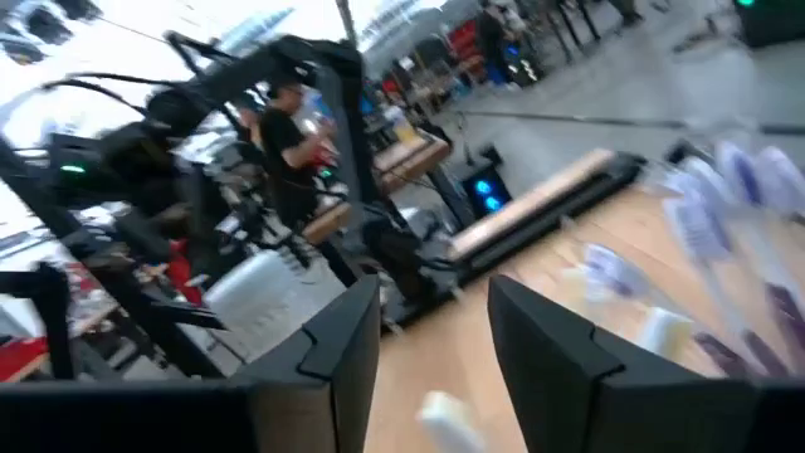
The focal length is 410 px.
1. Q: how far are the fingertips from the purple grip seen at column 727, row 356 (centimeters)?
17.9 centimetres
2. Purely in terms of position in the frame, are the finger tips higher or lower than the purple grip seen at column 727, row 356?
higher
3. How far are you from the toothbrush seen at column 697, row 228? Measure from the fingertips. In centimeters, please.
14.0 centimetres
